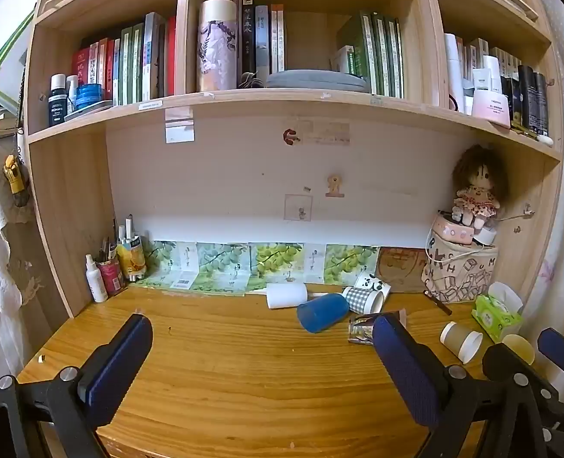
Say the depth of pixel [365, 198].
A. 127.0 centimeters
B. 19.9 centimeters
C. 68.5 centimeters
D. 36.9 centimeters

C

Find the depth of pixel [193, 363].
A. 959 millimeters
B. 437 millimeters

B

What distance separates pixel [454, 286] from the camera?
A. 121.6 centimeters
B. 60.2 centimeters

B

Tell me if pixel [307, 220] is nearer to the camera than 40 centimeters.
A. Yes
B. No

B

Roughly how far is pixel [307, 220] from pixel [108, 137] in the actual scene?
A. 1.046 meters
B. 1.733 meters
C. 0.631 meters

C

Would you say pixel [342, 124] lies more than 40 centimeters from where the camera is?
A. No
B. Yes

B

